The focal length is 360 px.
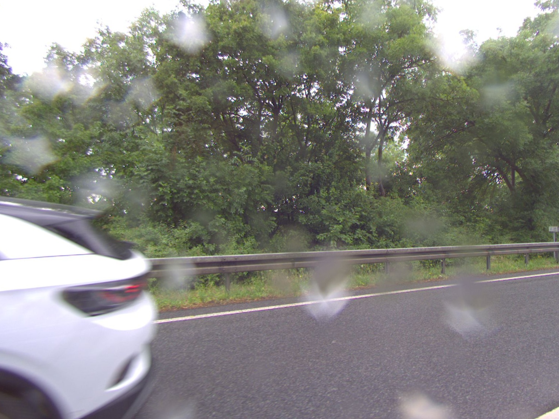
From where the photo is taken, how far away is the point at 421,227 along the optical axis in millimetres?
11428

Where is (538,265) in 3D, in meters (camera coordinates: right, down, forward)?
(7.84, 1.64, 10.43)

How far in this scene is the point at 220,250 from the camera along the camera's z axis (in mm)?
2280

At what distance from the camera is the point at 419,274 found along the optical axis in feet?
29.5

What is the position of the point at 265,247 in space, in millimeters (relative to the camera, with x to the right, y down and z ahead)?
(-395, 1032, 10034)

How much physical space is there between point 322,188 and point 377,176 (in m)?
3.50

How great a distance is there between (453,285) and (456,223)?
8729 mm

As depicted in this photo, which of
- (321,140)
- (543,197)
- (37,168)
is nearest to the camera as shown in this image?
(37,168)

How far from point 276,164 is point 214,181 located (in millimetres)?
2911

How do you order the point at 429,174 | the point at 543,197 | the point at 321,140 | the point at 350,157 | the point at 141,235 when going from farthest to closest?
1. the point at 543,197
2. the point at 429,174
3. the point at 350,157
4. the point at 321,140
5. the point at 141,235

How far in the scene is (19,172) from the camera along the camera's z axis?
9016mm

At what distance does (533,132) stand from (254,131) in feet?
43.0

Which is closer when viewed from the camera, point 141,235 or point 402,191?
point 141,235

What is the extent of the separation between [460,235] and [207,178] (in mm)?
8785

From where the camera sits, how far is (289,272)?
31.1 feet

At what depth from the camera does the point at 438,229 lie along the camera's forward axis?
13588mm

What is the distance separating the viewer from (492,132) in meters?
13.3

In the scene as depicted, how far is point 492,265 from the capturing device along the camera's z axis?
1033 cm

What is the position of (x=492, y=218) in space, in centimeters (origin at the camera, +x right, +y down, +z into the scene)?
(961, 40, 1565)

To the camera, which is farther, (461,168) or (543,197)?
(543,197)

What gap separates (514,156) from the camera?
16275mm

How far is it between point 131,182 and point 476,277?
9109 millimetres

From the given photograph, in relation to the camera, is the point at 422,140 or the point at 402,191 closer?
the point at 402,191
